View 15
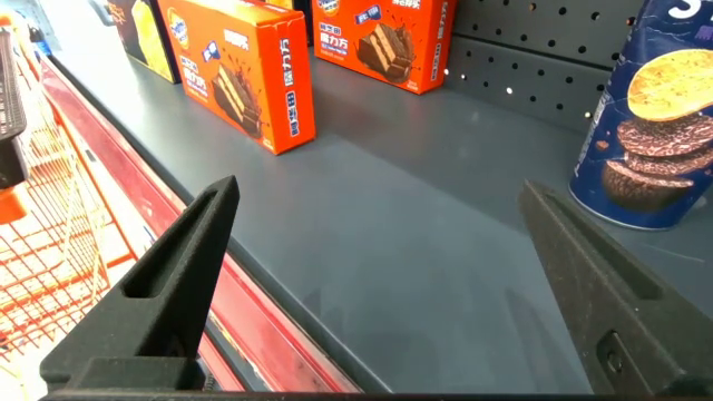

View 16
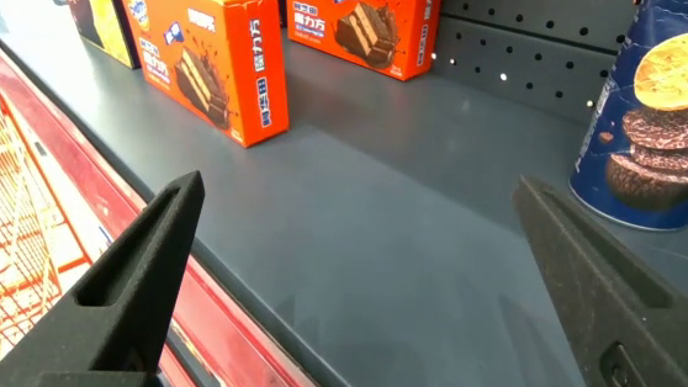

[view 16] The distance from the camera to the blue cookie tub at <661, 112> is 217 mm.
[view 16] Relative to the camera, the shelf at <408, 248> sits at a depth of 235 mm.
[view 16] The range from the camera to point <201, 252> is 241 mm.
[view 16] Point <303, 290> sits 211 mm from the camera.
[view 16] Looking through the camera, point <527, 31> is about 356 mm away.
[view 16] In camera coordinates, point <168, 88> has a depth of 363 mm.
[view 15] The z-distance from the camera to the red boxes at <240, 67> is 292 mm.
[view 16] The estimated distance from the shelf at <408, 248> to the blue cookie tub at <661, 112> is 151 mm.
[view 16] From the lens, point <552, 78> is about 358 mm away.
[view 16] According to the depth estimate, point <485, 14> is 367 mm from the camera.
